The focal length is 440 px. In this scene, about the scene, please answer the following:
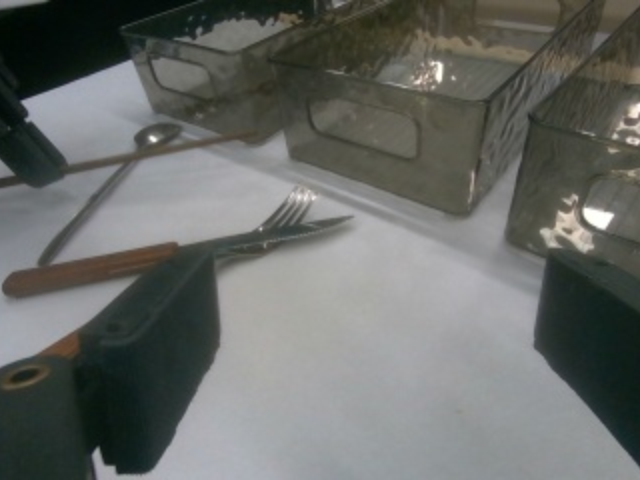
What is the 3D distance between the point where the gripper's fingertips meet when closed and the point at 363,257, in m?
0.140

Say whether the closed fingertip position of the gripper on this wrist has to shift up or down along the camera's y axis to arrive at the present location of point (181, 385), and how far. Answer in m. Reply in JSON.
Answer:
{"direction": "down", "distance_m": 0.019}

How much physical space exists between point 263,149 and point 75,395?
1.023ft

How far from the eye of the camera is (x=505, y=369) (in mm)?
190

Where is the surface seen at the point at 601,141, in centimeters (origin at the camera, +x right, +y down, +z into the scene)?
(11.8, -4.1, 17.6)

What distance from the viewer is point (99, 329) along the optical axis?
0.066m

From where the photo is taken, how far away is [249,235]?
265 millimetres

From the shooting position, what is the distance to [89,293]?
0.254 m

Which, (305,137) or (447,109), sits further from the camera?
(305,137)

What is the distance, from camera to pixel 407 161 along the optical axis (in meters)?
0.264

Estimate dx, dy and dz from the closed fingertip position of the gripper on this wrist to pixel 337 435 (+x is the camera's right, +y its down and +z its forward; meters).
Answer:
(-0.006, 0.073, 0.066)

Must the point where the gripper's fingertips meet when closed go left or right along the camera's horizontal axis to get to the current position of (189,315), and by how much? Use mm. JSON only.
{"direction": "left", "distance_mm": 37}

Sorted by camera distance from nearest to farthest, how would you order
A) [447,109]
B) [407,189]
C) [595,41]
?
[447,109] → [407,189] → [595,41]

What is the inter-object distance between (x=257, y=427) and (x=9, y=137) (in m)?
0.253

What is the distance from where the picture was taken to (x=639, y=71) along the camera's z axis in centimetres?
36.2

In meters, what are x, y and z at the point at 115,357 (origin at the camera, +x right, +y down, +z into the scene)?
(-0.029, 0.017, 0.063)

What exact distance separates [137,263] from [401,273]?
151mm

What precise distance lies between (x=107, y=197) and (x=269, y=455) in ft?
0.775

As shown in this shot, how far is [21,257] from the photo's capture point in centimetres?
28.5

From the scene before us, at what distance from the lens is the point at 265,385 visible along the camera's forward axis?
198mm

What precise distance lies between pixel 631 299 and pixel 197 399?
17.6 centimetres

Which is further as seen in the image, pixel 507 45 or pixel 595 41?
pixel 507 45

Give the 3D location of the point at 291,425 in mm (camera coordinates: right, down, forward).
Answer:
(-12, 78, 183)

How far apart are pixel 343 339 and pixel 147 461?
0.149 meters

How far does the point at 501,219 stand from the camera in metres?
0.262

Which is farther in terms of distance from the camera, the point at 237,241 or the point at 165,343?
the point at 237,241

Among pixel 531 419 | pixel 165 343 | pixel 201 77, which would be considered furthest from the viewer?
pixel 201 77
